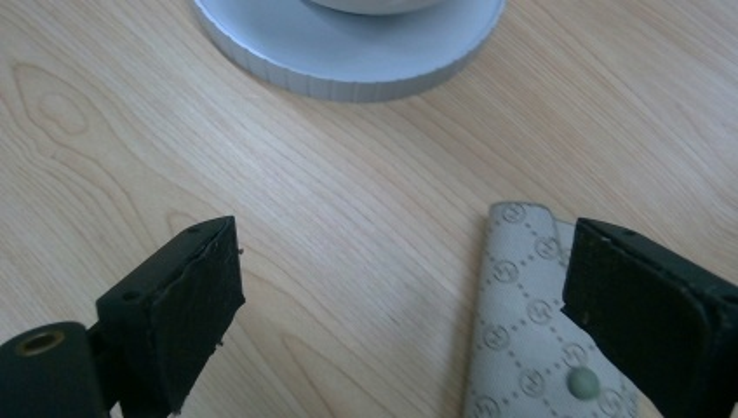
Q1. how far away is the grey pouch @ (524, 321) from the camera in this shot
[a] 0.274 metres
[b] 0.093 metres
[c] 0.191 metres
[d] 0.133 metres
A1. d

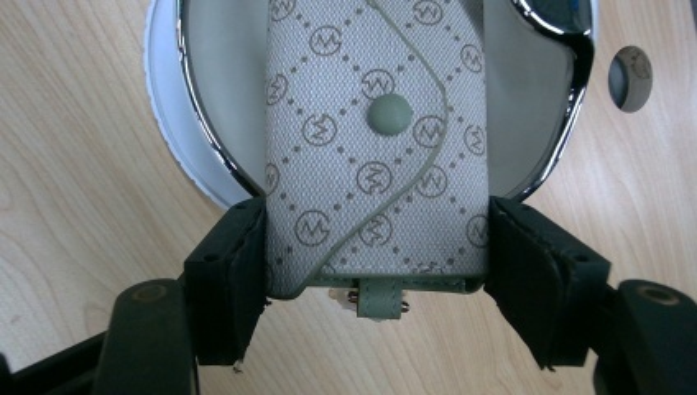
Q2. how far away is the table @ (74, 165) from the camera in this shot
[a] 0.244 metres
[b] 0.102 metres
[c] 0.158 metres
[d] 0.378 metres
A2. c

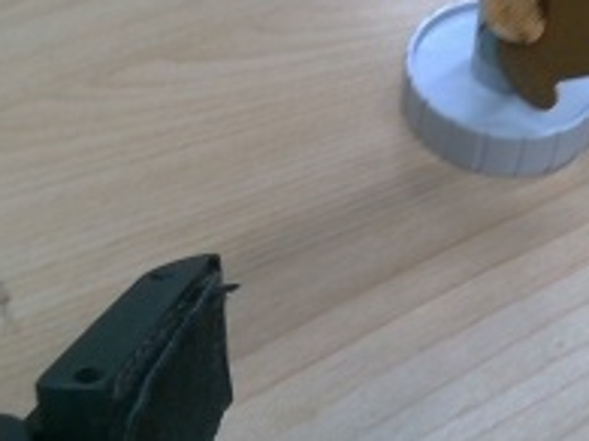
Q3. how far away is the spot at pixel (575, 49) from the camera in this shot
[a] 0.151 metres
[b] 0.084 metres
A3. a

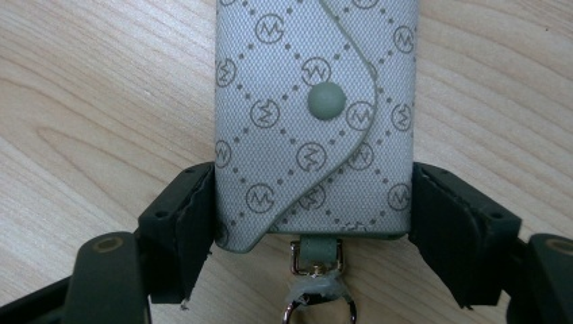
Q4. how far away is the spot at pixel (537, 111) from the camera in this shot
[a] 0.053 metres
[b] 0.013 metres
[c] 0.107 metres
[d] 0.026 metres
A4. c

